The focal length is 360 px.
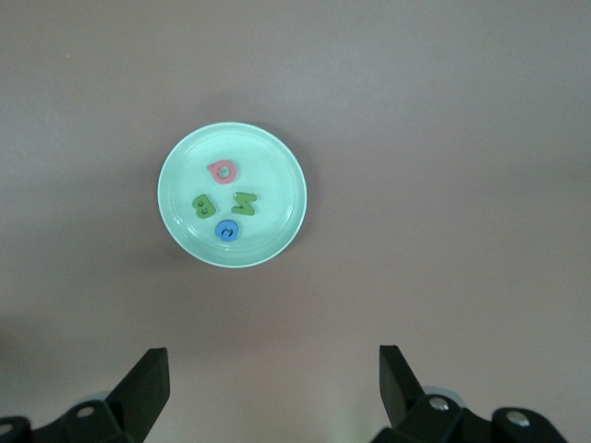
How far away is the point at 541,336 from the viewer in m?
0.594

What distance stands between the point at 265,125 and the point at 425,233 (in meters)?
0.282

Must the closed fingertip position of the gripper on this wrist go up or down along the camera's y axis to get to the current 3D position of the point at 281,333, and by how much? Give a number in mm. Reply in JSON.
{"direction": "down", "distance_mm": 116}

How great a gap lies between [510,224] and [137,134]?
553 millimetres

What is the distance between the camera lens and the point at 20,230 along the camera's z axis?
1.638ft

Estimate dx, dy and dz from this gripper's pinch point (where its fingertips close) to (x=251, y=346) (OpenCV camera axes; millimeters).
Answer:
(-62, 137, 405)

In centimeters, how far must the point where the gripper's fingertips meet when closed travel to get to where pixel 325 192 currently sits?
36.4

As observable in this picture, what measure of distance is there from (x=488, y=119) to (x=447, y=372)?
413 mm

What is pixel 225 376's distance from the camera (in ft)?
1.904

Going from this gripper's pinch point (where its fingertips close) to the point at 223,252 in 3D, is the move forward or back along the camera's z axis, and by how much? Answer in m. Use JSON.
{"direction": "forward", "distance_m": 0.347}

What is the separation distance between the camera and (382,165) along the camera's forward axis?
1.652 ft

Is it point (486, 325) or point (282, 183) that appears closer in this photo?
point (282, 183)

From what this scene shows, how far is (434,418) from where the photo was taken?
3.83 inches

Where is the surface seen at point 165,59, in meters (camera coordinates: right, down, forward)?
(-0.168, -0.209, 0.452)

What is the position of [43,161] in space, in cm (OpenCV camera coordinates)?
(-34.2, -8.2, 47.7)

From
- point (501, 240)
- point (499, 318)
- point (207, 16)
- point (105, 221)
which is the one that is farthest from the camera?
point (499, 318)

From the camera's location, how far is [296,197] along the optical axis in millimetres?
496

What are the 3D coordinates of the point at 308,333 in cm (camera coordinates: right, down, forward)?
(1.8, 17.6, 56.8)

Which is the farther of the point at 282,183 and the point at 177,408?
the point at 177,408

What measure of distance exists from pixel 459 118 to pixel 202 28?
14.18 inches

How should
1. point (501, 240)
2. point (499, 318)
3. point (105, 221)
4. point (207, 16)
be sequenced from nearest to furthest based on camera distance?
point (207, 16) < point (105, 221) < point (501, 240) < point (499, 318)

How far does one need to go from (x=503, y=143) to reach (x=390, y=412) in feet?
1.604

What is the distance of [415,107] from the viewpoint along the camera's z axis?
1.589 ft

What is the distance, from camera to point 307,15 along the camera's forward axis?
448 millimetres

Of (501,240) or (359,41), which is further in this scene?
(501,240)

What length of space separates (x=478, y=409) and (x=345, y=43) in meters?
0.641

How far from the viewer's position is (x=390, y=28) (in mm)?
456
